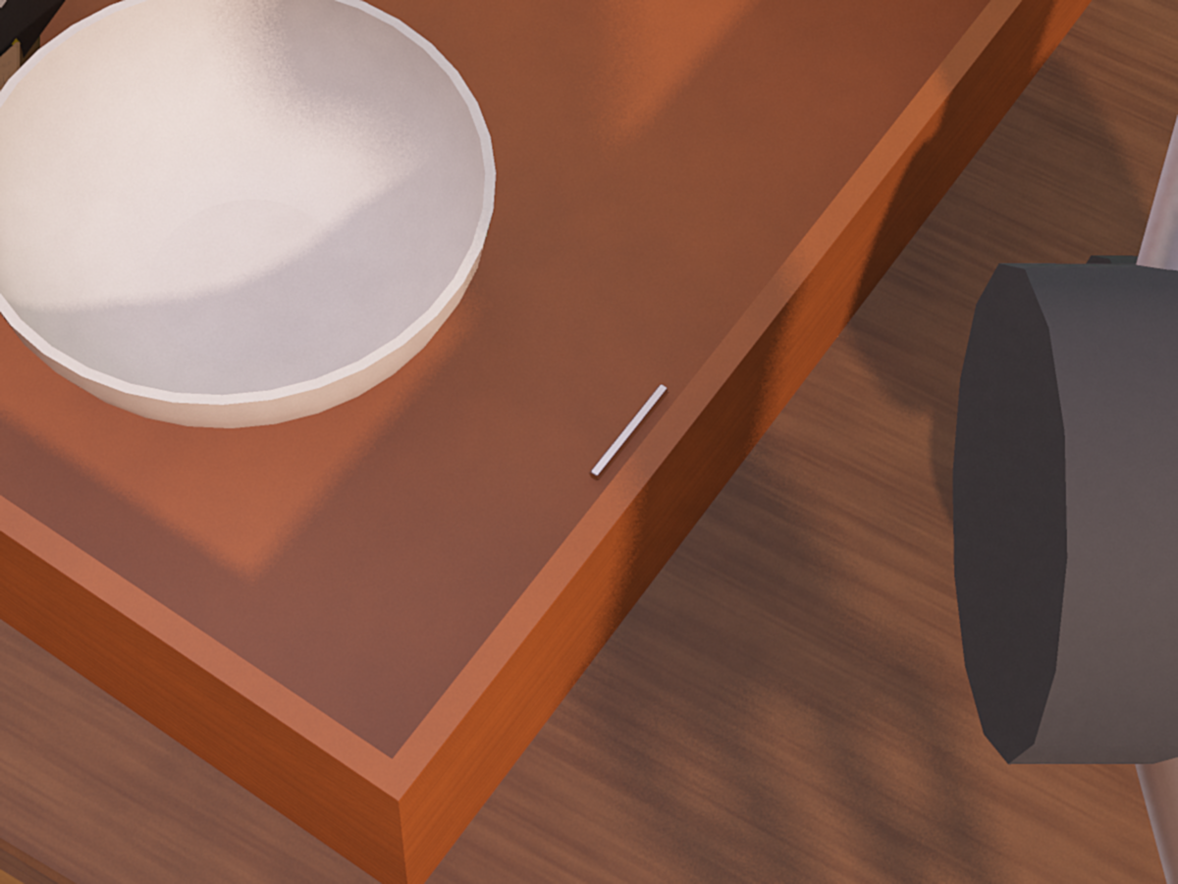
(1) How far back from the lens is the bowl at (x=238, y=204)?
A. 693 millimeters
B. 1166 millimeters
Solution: A
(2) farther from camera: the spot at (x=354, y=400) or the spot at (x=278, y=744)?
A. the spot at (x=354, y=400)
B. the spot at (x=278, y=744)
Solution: A
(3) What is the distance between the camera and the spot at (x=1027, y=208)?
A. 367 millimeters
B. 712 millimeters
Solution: B
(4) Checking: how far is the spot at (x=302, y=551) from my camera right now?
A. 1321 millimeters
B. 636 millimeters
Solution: B
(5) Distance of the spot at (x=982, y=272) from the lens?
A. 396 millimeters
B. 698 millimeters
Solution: B
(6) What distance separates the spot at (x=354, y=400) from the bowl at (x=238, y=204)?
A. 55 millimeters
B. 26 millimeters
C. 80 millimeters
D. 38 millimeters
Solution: C
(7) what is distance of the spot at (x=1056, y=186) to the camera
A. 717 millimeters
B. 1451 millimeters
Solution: A
